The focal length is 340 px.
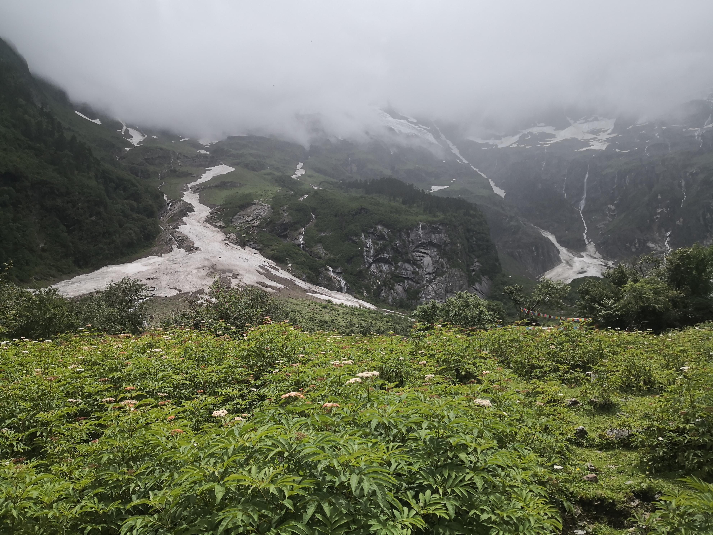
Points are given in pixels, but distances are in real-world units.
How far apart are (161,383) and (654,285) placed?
39.8 metres

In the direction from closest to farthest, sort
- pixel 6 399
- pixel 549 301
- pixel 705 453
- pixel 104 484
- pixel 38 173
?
pixel 104 484 < pixel 705 453 < pixel 6 399 < pixel 549 301 < pixel 38 173

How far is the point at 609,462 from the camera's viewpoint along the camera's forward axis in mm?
7078

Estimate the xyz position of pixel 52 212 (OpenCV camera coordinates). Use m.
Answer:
(-69.46, -12.63, 78.38)

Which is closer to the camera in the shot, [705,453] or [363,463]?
[363,463]

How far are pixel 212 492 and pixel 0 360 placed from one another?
35.8ft

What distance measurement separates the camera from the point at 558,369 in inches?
499

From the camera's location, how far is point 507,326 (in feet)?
51.6

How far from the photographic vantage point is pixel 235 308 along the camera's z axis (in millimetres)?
26281

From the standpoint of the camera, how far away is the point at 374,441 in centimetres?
392

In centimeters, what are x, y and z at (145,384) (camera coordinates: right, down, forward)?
(-522, 287, 846)

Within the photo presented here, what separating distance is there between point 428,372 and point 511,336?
6.24m

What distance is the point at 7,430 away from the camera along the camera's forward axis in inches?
246

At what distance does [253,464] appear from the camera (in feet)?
11.5

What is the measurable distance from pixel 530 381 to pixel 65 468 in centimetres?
1204

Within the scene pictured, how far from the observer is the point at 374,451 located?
12.4ft

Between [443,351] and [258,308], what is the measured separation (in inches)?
836

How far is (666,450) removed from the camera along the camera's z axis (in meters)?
6.32

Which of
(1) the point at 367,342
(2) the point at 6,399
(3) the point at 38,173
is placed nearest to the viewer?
(2) the point at 6,399

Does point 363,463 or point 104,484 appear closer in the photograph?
point 363,463

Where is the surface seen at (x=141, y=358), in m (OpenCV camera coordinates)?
(-6.20, 2.61, 9.88)

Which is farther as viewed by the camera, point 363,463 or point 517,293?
point 517,293

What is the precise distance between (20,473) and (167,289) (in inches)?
2335
